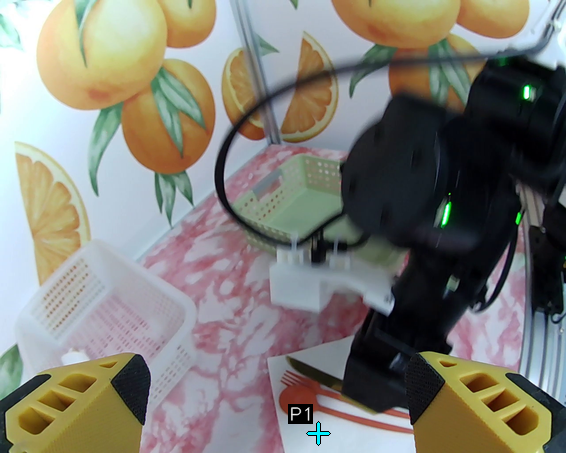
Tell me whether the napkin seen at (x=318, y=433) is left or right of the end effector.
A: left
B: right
B: right
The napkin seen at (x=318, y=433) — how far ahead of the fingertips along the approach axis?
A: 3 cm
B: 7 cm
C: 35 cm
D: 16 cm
B: 7 cm
